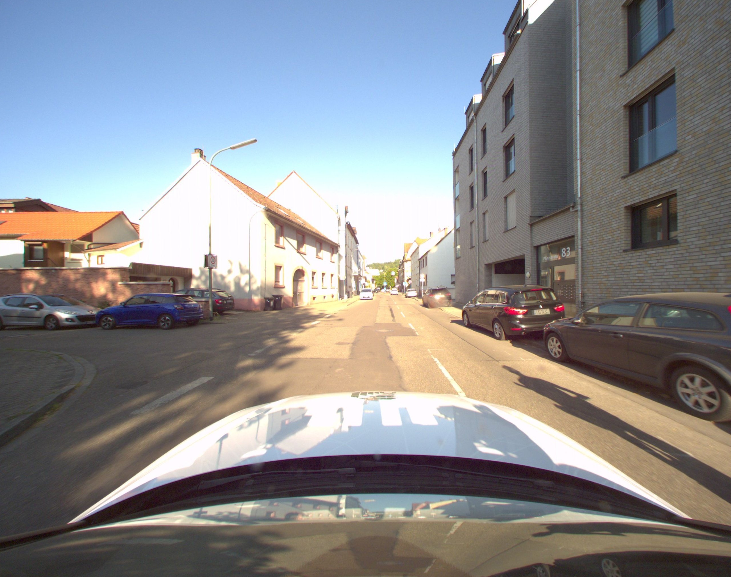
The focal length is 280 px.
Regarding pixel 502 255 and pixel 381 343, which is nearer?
pixel 381 343

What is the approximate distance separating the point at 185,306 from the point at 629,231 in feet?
52.0

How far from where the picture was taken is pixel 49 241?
19.1 metres

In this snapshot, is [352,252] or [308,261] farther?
[352,252]

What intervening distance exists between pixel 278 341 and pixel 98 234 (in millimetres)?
21509

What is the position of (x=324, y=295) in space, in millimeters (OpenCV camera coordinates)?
(-4385, 759, 29078)

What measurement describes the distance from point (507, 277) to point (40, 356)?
2102cm

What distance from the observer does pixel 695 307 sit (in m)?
3.53

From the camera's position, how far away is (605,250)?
27.9ft

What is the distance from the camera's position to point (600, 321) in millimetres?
4927

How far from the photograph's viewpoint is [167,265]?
1700 cm

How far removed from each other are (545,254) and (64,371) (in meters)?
16.4

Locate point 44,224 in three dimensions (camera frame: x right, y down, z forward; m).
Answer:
(-23.71, -4.67, 20.74)

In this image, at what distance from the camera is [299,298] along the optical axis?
2453 cm

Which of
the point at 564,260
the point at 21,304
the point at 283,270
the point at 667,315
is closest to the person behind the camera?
the point at 667,315

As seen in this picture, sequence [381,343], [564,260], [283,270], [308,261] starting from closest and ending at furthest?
[381,343] → [564,260] → [283,270] → [308,261]

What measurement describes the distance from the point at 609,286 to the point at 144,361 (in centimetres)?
1255

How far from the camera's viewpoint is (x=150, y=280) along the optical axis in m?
17.0

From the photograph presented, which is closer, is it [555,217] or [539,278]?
[555,217]

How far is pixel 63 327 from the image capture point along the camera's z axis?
40.1ft

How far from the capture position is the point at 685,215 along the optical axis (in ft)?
20.4

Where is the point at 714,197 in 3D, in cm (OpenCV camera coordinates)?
(729, -187, 564)

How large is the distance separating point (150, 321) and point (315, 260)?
664 inches
